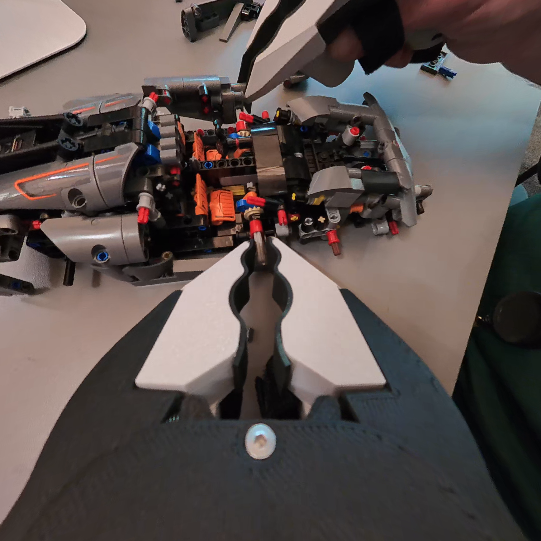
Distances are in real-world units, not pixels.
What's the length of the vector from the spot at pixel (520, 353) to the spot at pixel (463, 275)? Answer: About 5 cm.
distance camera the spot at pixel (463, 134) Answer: About 22 cm.
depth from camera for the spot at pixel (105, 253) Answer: About 12 cm.
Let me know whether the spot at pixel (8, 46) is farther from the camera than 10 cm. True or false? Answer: True.
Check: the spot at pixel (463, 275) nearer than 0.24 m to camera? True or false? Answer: True.
